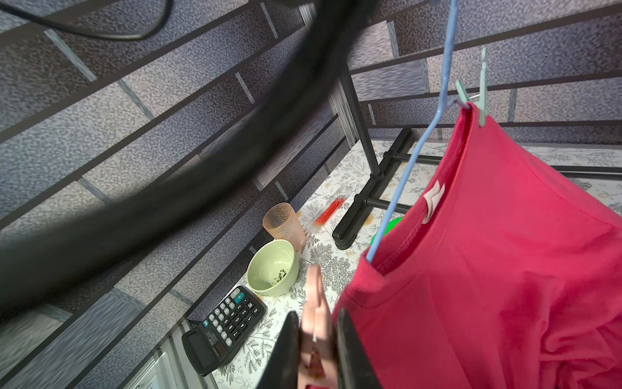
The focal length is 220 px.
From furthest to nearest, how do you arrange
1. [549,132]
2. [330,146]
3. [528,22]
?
[330,146]
[549,132]
[528,22]

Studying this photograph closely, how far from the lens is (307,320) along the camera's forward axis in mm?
83

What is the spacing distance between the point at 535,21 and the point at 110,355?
100.9cm

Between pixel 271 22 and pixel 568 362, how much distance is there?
0.753 m

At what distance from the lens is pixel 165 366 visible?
0.486 meters

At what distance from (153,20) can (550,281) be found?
707 mm

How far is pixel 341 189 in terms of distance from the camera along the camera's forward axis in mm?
633

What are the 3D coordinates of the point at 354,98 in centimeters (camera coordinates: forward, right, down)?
(45.0, 8.9, -18.1)

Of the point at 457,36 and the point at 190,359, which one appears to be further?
the point at 457,36

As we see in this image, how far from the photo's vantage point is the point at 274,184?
0.663 meters

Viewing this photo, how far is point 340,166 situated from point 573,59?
0.517 metres

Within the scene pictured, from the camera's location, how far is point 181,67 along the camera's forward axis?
0.460 m

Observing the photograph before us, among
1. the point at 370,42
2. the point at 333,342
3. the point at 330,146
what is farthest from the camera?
the point at 330,146

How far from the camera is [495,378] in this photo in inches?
8.26

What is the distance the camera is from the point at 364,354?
0.069 meters

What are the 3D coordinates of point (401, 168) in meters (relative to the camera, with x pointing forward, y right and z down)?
(0.591, 0.242, -0.065)

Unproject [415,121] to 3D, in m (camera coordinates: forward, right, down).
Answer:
(0.648, 0.307, -0.199)

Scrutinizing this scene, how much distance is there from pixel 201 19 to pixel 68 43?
220 millimetres

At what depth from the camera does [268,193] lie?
65.7cm

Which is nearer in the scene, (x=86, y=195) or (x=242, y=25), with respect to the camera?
(x=86, y=195)

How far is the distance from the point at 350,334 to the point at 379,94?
27.68 inches

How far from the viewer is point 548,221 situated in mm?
250

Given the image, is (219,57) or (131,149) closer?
(131,149)
